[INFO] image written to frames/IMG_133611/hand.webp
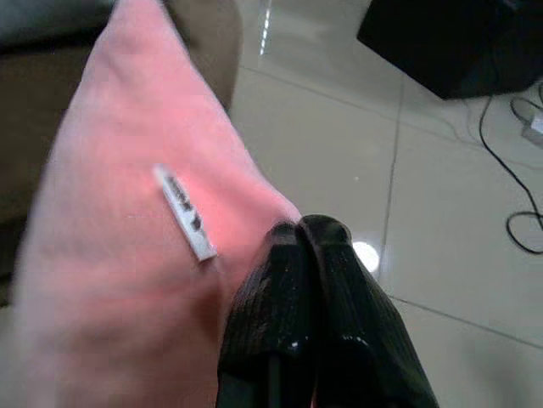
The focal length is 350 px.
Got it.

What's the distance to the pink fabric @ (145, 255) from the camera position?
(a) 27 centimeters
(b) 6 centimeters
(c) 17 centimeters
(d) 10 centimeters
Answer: (d) 10 centimeters
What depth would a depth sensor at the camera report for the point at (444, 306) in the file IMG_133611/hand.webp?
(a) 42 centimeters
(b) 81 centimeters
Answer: (b) 81 centimeters
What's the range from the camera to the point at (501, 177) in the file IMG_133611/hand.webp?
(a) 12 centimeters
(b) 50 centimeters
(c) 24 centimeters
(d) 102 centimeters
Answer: (d) 102 centimeters
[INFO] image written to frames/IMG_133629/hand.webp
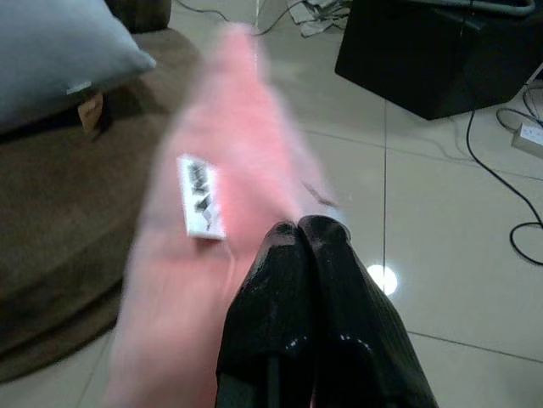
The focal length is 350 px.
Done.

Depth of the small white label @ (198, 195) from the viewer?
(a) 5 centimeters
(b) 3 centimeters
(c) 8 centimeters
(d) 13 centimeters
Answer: (d) 13 centimeters
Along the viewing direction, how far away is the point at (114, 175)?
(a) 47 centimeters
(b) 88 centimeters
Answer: (a) 47 centimeters
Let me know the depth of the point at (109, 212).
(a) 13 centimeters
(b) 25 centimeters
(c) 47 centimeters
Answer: (c) 47 centimeters
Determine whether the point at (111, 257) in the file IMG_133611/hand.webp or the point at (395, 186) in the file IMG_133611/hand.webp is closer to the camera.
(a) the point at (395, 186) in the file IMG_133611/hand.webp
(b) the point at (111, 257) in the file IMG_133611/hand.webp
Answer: (b) the point at (111, 257) in the file IMG_133611/hand.webp
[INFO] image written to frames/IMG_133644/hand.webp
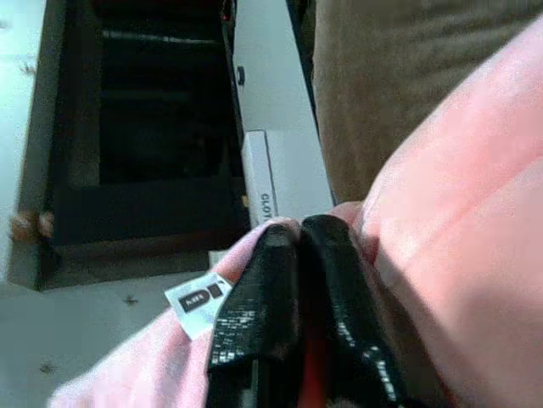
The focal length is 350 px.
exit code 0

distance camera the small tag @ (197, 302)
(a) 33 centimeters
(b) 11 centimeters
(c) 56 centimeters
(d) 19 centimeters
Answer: (b) 11 centimeters
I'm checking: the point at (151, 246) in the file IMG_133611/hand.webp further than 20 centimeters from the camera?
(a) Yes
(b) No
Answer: (b) No
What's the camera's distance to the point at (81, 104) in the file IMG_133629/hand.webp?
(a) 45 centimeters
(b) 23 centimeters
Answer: (a) 45 centimeters
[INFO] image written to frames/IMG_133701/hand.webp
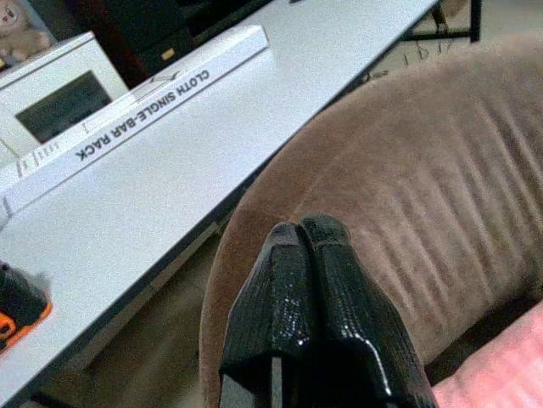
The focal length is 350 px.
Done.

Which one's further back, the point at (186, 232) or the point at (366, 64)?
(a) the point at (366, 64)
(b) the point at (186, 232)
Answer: (a) the point at (366, 64)
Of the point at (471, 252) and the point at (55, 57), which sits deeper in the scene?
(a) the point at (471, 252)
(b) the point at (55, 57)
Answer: (b) the point at (55, 57)
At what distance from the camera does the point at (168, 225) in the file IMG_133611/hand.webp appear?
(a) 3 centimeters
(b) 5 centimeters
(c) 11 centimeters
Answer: (c) 11 centimeters
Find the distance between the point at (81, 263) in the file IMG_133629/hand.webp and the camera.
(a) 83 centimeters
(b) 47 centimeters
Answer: (b) 47 centimeters
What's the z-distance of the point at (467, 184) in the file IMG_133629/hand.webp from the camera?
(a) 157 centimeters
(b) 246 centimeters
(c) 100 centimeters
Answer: (c) 100 centimeters
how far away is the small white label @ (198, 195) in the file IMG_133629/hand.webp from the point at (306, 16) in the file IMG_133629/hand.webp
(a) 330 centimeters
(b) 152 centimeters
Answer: (b) 152 centimeters
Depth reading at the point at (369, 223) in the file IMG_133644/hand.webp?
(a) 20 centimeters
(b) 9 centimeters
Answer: (b) 9 centimeters
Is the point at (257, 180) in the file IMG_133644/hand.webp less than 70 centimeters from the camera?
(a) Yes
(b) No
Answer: (b) No
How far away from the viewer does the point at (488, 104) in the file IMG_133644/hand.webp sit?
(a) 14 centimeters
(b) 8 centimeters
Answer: (b) 8 centimeters
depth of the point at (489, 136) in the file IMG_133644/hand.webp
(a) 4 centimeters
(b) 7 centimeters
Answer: (b) 7 centimeters
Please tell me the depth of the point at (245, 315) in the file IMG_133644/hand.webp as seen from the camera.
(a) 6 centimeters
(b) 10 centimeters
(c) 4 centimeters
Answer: (a) 6 centimeters
